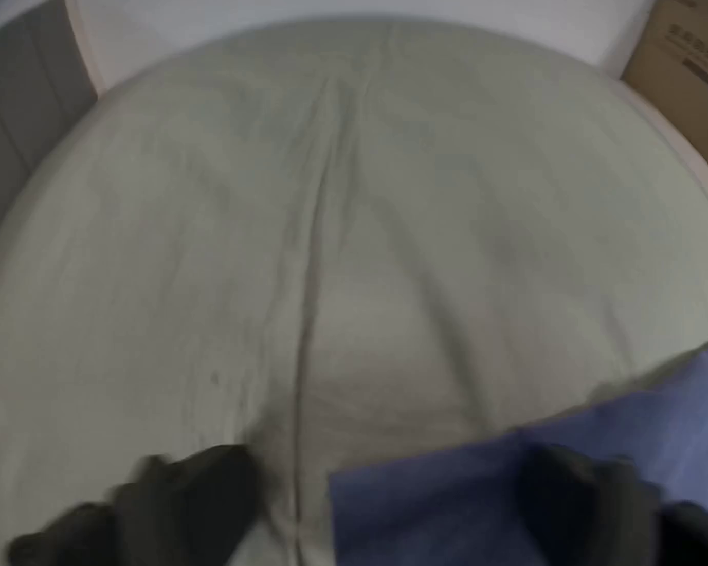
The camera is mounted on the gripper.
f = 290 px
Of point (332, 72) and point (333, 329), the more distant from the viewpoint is point (332, 72).
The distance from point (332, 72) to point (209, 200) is 18.6 cm.
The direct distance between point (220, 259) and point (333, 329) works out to 6.4 cm.
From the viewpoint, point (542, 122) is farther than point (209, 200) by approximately 4.3 cm.
